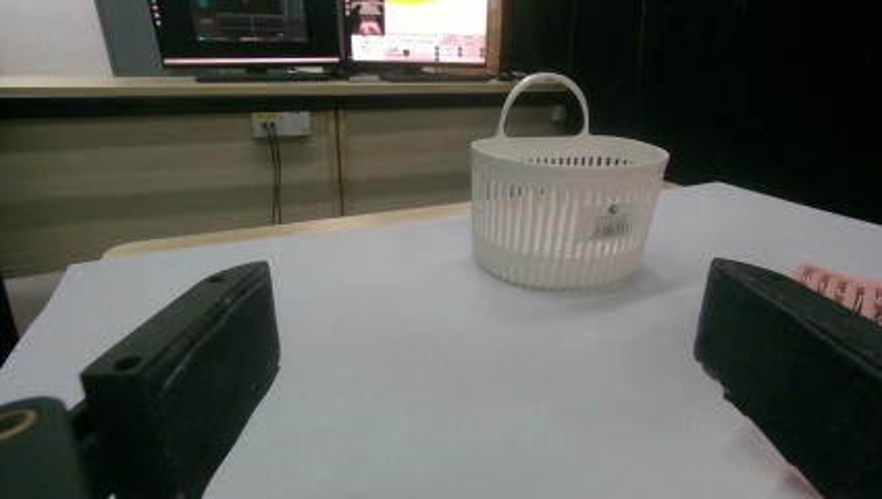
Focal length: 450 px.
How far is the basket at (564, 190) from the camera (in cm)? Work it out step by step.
Actual span ≈ 14.1 cm
Edge pixels: (472, 161), (651, 210)
Span in the image = sqrt((651 - 472)^2 + (210 - 161)^2) = 186 px
Distance from the camera = focal length * actual span / span in the image = 450 * 14.1 / 186 = 34.1 cm
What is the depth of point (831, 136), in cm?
89.7
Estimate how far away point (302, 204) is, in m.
1.513
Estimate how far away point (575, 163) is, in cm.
42.3
